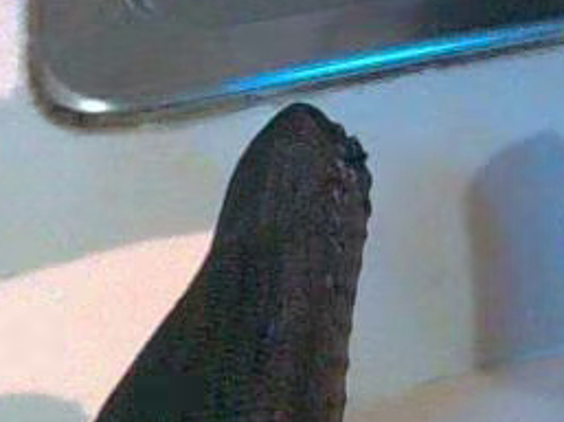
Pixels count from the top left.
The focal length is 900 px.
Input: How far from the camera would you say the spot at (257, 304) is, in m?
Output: 0.071 m
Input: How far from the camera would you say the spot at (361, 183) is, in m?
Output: 0.097 m
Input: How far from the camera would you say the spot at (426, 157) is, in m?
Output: 0.157 m
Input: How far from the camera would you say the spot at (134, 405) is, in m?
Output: 0.067 m
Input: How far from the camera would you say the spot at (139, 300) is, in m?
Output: 0.146 m
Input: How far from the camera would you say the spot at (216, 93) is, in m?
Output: 0.167 m
